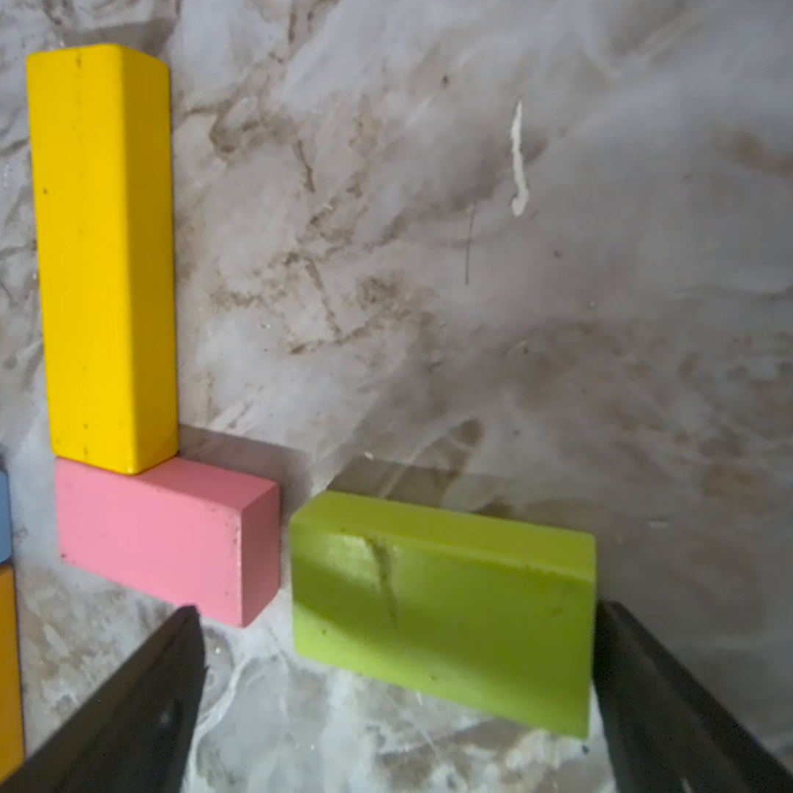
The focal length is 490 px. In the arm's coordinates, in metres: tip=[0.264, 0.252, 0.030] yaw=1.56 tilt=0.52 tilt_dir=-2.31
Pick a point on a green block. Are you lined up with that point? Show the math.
Green block: at (442, 600)
Where the gripper would land: (404, 630)
Gap right in the picture ≈ 0.007 m
Gap up in the picture ≈ 0.008 m
Picture right, in the arm's axes = (cos(yaw), sin(yaw)) = (cos(1.56), sin(1.56)) = (0.011, 1.000)
Picture up, in the arm's axes = (-sin(yaw), cos(yaw)) = (-1.000, 0.011)
Move = gap right × picture right + gap up × picture up = 0.007 × (0.011, 1.000) + 0.008 × (-1.000, 0.011) = (-0.008, 0.007) m
Goal = tip + move = (0.264, 0.252) + (-0.008, 0.007) = (0.256, 0.259) m
Length of the move = √((-0.008)² + 0.007²) = 0.011 m
Lined up (within 0.02 m)? 0.011 < 0.02, so yes
